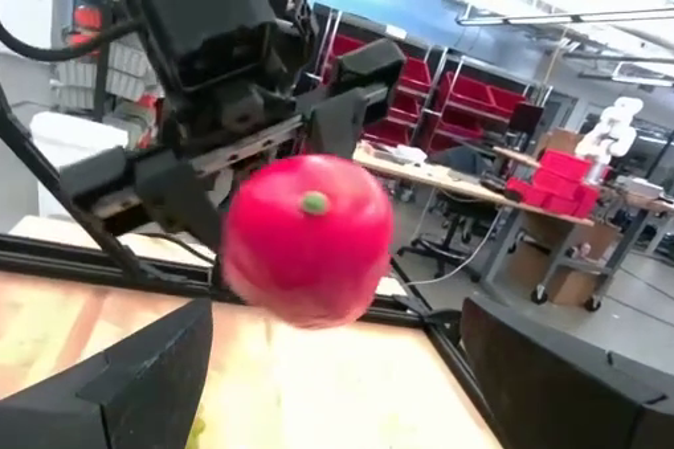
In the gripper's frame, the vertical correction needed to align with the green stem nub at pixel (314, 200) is 2.5 centimeters up.
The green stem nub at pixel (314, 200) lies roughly 3.1 centimeters from the fingertips.
